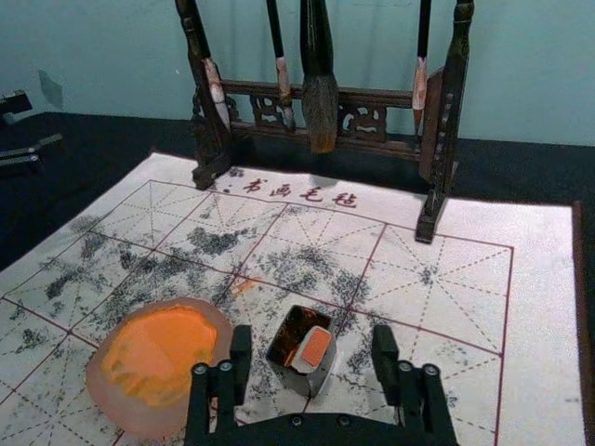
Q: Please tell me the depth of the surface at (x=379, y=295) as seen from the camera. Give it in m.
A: 0.270 m
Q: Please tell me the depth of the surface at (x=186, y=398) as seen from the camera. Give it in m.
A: 0.222 m
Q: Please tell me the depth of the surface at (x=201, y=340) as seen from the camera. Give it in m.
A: 0.248 m
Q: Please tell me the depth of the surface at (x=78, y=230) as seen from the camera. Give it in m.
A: 0.397 m
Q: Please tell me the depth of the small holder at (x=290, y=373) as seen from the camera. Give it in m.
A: 0.200 m
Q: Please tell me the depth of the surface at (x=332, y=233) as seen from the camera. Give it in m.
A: 0.328 m
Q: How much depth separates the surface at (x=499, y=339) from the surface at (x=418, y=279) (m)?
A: 0.045 m
